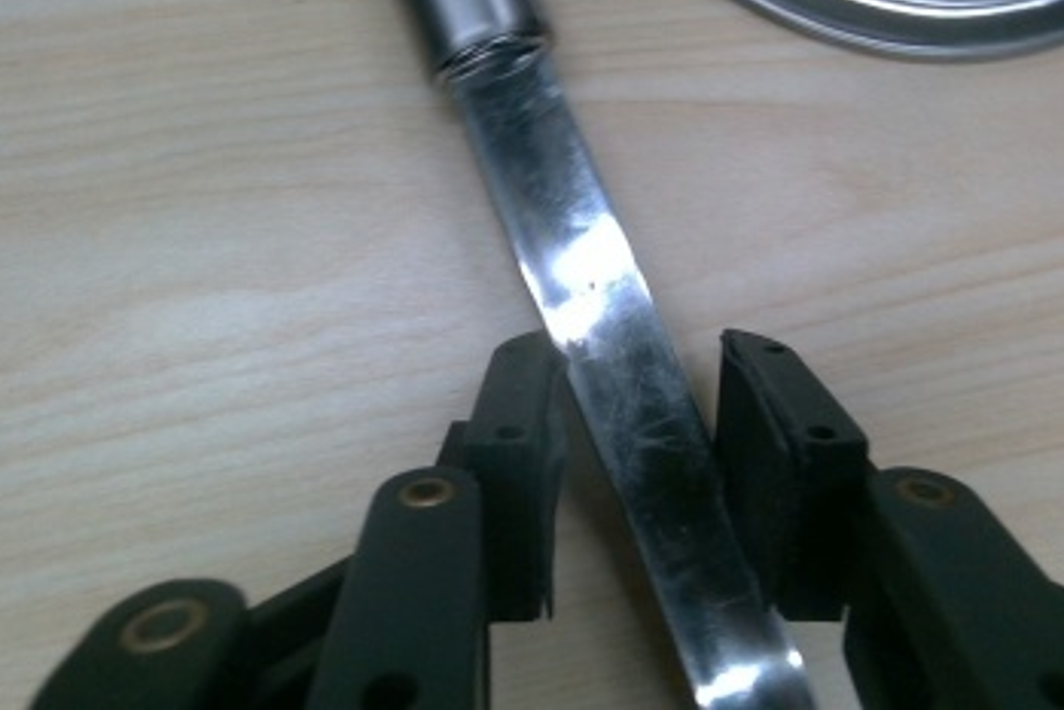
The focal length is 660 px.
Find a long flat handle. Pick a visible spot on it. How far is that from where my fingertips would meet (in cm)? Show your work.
Where the fingertips would meet: pixel (632, 388), depth ≈ 11.4 cm
Long flat handle: pixel (623, 379), depth ≈ 9.3 cm
Ahead = object depth - fingertip depth = 9.3 - 11.4 = -2.1 cm
Right of the fingertips ≈ -0.3 cm
Down from the fingertips ≈ -0.3 cm
Distance = √(ahead² + right² + down²) = √((-2.1)² + (-0.3)² + (-0.3)²) = 2.1 cm
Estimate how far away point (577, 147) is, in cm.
11.2
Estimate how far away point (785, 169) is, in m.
0.12
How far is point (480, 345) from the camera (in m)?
0.12
